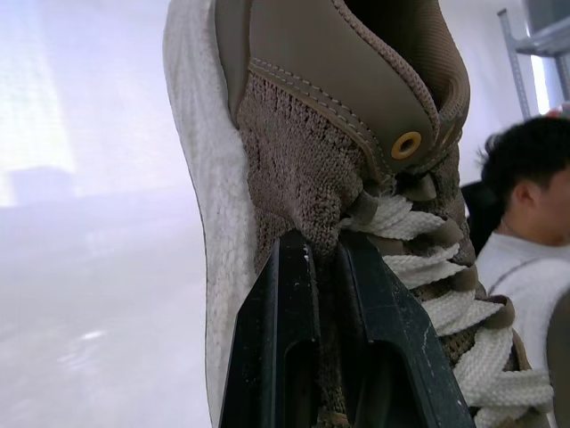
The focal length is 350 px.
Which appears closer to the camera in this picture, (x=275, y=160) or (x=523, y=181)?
(x=275, y=160)

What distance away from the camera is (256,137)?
10.6 centimetres

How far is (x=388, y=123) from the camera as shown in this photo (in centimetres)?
8.0

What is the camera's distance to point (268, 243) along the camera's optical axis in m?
0.098

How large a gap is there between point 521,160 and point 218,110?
91.3 cm

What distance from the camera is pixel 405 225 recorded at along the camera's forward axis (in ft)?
0.324

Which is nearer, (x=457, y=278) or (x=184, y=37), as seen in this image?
(x=457, y=278)

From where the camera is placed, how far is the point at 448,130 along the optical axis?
9.2cm

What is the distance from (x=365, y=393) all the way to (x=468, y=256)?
0.061 m

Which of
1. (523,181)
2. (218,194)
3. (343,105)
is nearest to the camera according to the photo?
(343,105)

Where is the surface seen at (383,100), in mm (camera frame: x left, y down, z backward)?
(-22, -25, -78)

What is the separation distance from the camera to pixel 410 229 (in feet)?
0.325

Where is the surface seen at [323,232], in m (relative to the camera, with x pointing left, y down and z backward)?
(-0.009, 0.005, -0.083)

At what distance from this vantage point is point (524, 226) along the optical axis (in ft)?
2.760

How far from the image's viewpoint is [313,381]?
6.3cm

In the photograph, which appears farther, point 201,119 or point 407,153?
point 201,119

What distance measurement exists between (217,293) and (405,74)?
0.079m

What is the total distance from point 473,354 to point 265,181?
74 mm

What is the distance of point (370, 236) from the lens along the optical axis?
0.320 ft

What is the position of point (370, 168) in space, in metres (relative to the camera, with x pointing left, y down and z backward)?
(-0.021, -0.011, -0.086)

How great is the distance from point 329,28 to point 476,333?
0.293ft

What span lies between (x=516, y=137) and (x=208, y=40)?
926 mm

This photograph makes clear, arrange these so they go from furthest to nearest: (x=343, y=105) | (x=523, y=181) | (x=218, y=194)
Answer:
(x=523, y=181) → (x=218, y=194) → (x=343, y=105)
